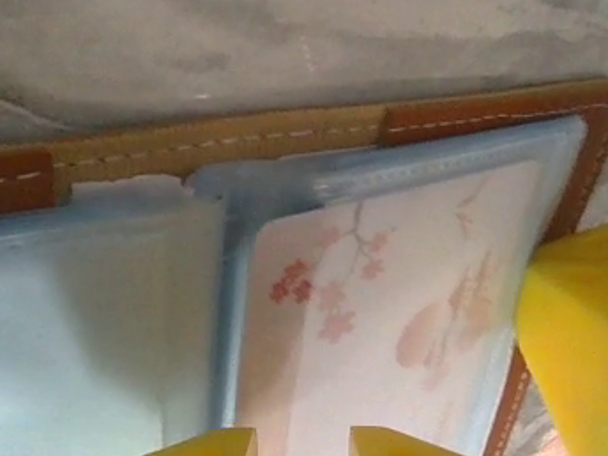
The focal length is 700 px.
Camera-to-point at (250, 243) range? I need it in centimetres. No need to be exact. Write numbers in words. Nine centimetres.
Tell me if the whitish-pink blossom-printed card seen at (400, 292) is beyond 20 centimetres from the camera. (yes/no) No.
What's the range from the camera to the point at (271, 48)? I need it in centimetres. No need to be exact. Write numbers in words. Eight centimetres.
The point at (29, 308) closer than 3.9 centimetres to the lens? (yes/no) No.
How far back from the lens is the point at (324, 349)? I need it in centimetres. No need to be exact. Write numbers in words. Ten centimetres.
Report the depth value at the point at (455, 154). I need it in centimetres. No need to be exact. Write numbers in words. Ten centimetres.
